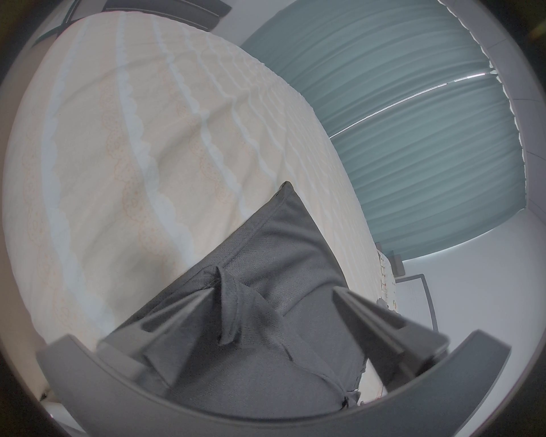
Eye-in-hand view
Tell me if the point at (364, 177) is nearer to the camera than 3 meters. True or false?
True

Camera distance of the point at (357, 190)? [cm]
Estimated at 142 centimeters.

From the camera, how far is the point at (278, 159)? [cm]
Depth: 25 centimeters.

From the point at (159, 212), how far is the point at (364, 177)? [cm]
The distance is about 165 centimeters.

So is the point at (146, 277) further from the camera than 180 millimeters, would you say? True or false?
False

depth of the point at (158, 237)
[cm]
It's roughly 9 centimeters from the lens.

